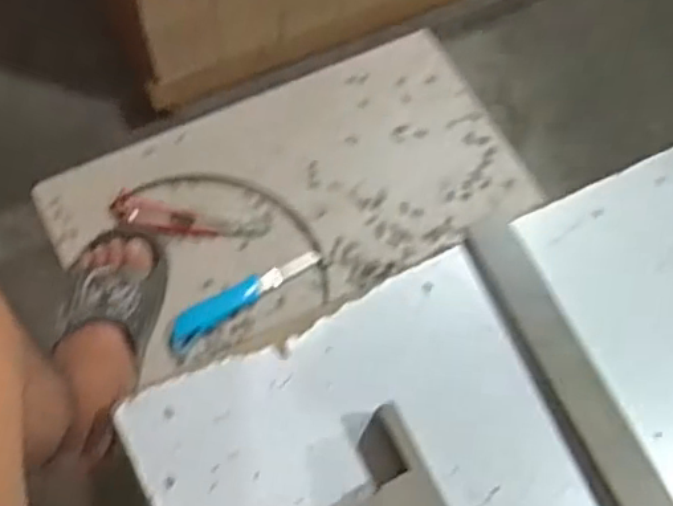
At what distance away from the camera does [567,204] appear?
2.844 feet

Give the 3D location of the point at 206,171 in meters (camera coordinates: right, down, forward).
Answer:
(-0.169, -0.105, 0.982)

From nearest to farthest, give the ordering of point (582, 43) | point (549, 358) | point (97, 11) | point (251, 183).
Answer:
point (549, 358) → point (251, 183) → point (97, 11) → point (582, 43)

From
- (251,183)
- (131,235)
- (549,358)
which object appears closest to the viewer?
(549,358)

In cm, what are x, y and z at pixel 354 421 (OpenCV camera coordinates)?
(1.7, 16.4, 74.1)

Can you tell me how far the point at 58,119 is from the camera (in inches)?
68.95

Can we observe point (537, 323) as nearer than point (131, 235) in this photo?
Yes

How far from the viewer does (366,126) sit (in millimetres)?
1044

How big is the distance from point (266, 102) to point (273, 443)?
0.49 m

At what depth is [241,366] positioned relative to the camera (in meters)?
0.75

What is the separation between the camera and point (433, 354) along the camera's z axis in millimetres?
775

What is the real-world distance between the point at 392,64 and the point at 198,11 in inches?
24.60

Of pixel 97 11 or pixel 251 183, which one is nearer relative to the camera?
pixel 251 183

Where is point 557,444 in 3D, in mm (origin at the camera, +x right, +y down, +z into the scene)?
(205, 180, 736)

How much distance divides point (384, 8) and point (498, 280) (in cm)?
117.2

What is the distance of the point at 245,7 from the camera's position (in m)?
1.60

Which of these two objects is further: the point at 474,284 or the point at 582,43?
the point at 582,43

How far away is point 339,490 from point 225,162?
0.47m

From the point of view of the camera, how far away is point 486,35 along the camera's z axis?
78.89 inches

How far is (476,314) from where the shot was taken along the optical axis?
793 mm

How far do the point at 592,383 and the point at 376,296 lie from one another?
0.716 feet

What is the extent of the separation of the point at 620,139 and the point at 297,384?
161.5 centimetres

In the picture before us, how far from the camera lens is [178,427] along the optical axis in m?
0.71
